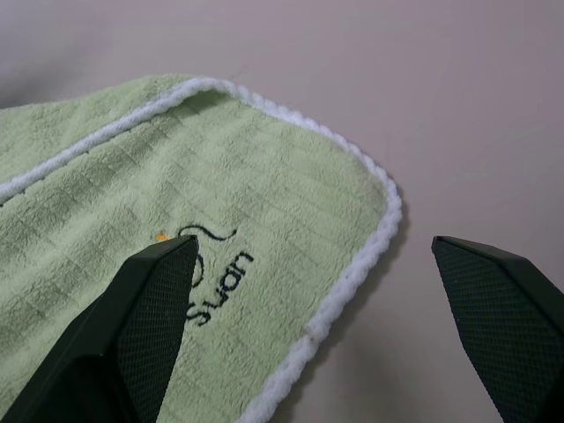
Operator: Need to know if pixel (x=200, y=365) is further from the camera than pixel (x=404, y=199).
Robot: No.
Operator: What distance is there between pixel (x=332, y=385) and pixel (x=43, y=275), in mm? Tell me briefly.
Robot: Best guess: 138 millimeters.
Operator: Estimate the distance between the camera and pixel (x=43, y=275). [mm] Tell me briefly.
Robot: Approximately 160 millimeters.
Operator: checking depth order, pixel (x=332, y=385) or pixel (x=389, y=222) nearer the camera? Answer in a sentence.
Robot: I'd say pixel (x=332, y=385).
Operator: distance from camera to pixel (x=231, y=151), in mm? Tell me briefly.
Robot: About 193 millimeters.
